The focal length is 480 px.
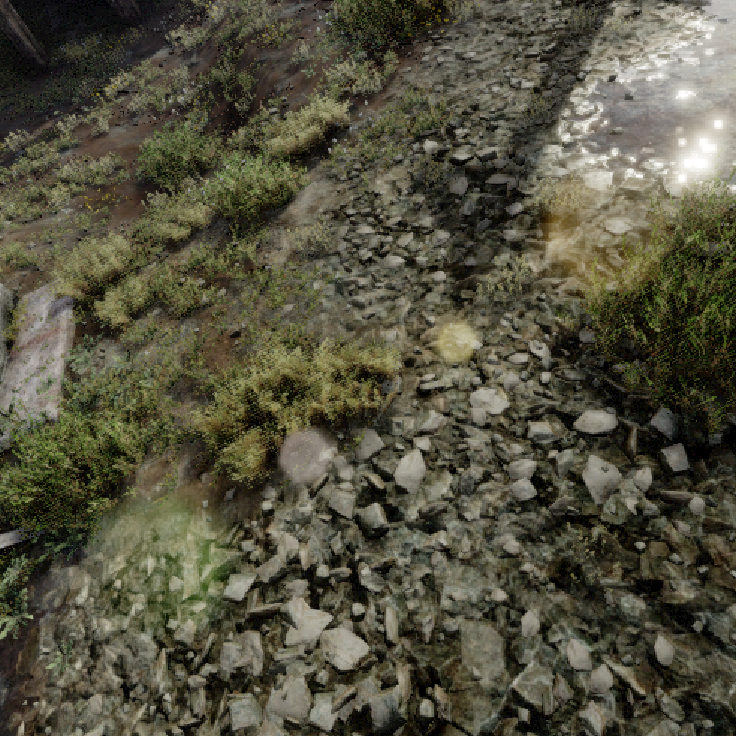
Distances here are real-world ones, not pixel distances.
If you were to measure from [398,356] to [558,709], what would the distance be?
2373 mm

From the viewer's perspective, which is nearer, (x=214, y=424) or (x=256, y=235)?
(x=214, y=424)

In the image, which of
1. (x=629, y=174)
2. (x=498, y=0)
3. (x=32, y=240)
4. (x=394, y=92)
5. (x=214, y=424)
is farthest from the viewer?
(x=32, y=240)

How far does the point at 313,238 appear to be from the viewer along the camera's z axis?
490cm

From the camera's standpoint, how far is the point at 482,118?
5.28 m

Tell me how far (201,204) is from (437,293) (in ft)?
11.7

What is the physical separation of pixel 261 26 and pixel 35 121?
5.09 metres

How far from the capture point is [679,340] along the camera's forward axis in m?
2.84

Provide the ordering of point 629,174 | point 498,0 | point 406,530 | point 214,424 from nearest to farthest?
point 406,530 → point 214,424 → point 629,174 → point 498,0

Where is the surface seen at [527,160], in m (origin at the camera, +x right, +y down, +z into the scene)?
(1.56, -2.00, 4.68)

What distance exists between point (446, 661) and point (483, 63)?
251 inches

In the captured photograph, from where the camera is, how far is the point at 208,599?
3173 millimetres

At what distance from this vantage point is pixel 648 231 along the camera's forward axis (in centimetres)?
375

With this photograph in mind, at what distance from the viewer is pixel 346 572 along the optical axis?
2950mm

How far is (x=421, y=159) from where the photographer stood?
196 inches

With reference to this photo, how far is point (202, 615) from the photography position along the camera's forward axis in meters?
3.12

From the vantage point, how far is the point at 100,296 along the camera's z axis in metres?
5.76

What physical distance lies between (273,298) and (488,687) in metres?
3.53

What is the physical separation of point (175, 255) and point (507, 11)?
5385 millimetres

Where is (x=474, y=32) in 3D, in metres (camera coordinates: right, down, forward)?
(1.43, -4.40, 6.45)

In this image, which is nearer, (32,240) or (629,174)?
(629,174)

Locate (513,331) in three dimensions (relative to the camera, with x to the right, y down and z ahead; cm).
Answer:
(112, -27, 361)

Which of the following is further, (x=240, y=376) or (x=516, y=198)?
(x=516, y=198)
